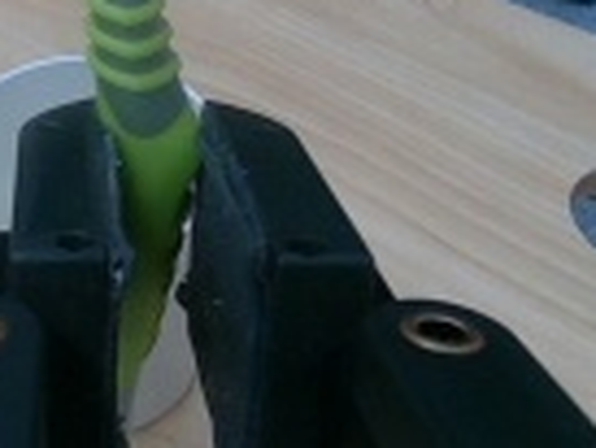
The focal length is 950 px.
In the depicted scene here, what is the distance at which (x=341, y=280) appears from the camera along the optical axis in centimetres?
7.9

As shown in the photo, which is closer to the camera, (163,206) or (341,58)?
(163,206)

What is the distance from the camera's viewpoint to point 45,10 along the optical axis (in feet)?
1.375

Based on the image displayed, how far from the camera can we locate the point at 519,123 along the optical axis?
1.320ft

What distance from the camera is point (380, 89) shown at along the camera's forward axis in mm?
408

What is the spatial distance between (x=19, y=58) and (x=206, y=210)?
0.332m

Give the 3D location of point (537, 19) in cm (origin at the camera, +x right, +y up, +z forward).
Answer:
(10.0, 9.0, 44.3)

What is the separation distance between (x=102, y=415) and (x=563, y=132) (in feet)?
1.133

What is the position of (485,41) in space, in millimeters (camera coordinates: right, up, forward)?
(77, 79, 431)

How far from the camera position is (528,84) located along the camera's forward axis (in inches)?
16.41

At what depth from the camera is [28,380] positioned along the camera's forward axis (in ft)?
0.214

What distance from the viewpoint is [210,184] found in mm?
92

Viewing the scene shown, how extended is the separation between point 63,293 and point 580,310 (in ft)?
0.974

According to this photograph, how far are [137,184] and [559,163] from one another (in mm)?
318

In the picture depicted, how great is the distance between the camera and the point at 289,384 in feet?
0.267

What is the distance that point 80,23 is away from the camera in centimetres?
41.7

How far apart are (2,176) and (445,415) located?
0.221 metres

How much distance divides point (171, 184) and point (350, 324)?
0.025 metres

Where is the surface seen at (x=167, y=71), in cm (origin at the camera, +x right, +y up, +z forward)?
(-1.2, 1.4, 8.8)
